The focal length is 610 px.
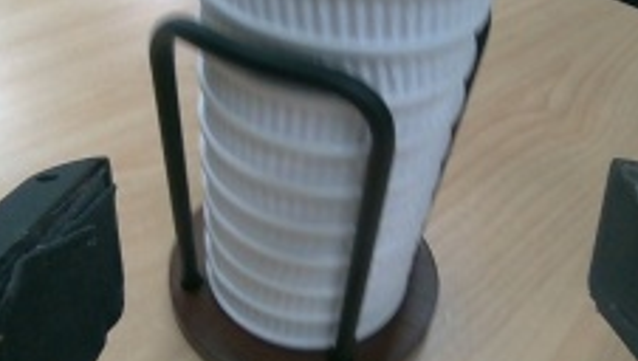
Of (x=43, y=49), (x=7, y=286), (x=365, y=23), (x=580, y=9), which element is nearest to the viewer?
(x=7, y=286)

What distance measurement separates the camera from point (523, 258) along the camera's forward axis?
27.4cm

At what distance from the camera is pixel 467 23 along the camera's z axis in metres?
0.148

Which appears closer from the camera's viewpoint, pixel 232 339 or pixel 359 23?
pixel 359 23

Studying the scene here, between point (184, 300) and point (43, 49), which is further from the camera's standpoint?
point (43, 49)

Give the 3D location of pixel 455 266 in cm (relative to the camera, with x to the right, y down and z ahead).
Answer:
(6.0, 3.8, 26.7)

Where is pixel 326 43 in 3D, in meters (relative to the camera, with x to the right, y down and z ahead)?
(0.002, -0.030, 0.136)

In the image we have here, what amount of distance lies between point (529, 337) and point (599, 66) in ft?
0.790

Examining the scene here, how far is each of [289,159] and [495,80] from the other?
258 millimetres

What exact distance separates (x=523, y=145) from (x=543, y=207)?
0.156 ft

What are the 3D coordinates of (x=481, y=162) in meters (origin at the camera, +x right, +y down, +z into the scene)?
(0.085, -0.009, 0.323)

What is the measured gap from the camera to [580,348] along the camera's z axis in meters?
0.241

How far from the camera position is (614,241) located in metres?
0.095

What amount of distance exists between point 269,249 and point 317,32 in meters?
0.075

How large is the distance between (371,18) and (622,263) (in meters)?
0.072

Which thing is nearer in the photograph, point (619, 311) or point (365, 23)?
point (619, 311)

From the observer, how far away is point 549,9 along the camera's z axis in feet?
1.527

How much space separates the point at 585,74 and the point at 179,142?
0.310 metres

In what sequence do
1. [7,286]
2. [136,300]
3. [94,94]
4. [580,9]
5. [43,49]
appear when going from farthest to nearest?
[580,9] > [43,49] > [94,94] > [136,300] > [7,286]

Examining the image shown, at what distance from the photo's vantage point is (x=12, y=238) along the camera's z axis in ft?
0.242

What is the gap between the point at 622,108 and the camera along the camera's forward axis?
374 millimetres

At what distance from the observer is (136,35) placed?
38.4 centimetres

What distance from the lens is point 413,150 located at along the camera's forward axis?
166 mm
